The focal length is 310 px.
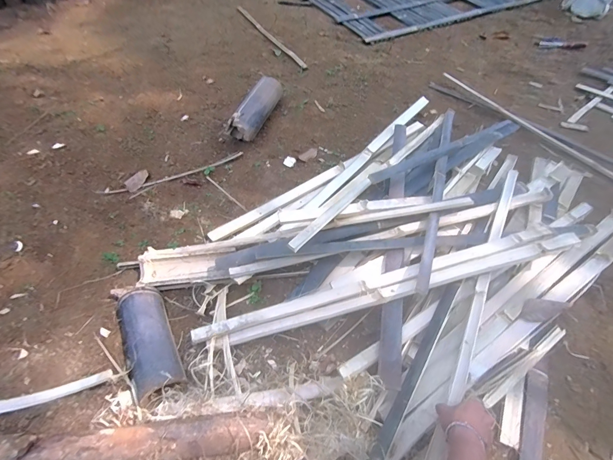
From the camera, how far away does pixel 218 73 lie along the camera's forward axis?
1465 mm

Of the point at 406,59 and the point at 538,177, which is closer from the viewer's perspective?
the point at 538,177

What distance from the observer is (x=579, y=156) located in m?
1.18

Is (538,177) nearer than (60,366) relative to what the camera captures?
No

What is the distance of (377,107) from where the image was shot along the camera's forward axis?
1380 millimetres

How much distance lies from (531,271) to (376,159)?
1.865 ft

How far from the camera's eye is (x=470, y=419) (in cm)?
52.8

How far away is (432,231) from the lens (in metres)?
0.79

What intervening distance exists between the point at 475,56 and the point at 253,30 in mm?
1220

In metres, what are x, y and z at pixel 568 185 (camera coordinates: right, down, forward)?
(0.869, -0.149, 1.040)

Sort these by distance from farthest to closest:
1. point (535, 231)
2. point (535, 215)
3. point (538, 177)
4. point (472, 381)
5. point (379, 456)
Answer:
point (538, 177)
point (535, 215)
point (535, 231)
point (472, 381)
point (379, 456)

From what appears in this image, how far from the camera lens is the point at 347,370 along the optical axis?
2.119 feet

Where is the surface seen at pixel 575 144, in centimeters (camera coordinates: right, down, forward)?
(105.2, -33.4, 122.9)

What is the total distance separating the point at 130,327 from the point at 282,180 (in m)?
0.63

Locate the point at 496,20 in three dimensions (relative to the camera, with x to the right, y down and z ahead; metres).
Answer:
(1.202, -1.326, 1.991)

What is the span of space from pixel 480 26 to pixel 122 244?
2299mm

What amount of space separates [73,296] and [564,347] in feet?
3.91

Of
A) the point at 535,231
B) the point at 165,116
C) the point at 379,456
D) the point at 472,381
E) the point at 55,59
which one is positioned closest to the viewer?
the point at 379,456

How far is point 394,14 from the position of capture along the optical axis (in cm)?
199.6

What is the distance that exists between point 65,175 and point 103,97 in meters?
0.47

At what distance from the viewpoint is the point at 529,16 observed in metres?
2.05

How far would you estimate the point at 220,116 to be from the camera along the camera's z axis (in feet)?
4.16

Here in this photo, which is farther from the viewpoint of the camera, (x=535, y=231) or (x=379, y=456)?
(x=535, y=231)
